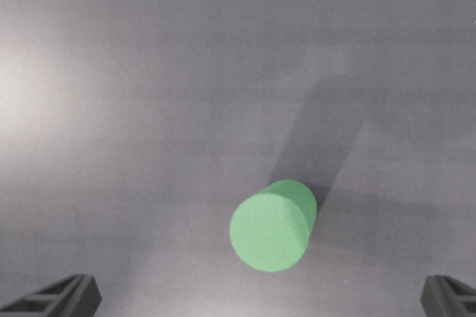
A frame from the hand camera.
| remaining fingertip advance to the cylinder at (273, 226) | 0.024 m. |
